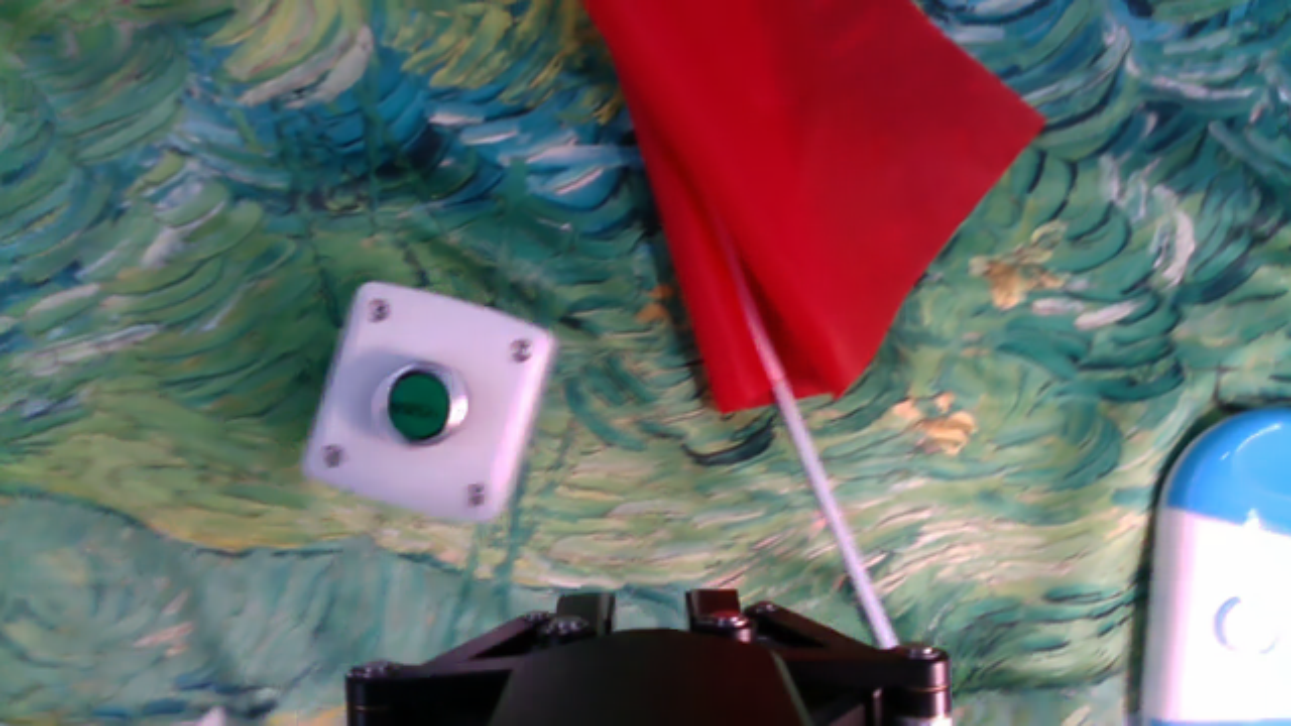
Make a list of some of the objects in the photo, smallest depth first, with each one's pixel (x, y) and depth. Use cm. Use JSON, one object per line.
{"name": "blue and white case", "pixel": [1219, 644], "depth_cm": 38.7}
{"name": "red flag", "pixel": [840, 146], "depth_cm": 39.5}

